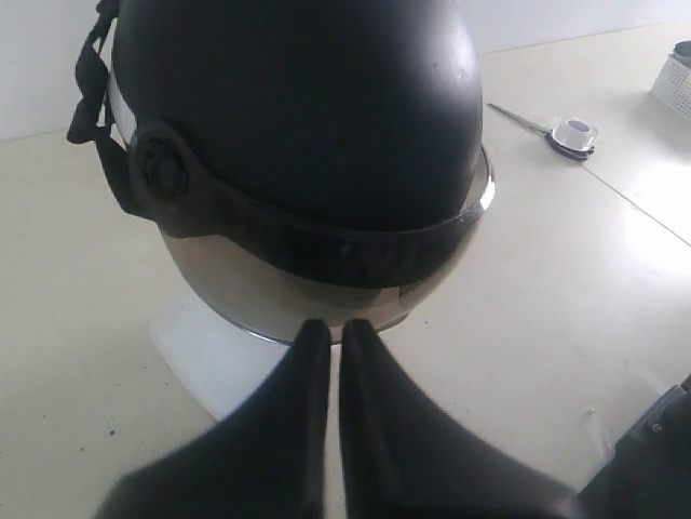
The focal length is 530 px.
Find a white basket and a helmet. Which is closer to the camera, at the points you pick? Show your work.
White basket: at (673, 85), depth ≈ 120.5 cm
Helmet: at (306, 162), depth ≈ 24.6 cm
Comparison: 24.6 < 120.5
Closer: helmet
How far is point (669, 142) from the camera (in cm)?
107.5
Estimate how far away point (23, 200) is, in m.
0.629
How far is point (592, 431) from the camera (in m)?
0.564
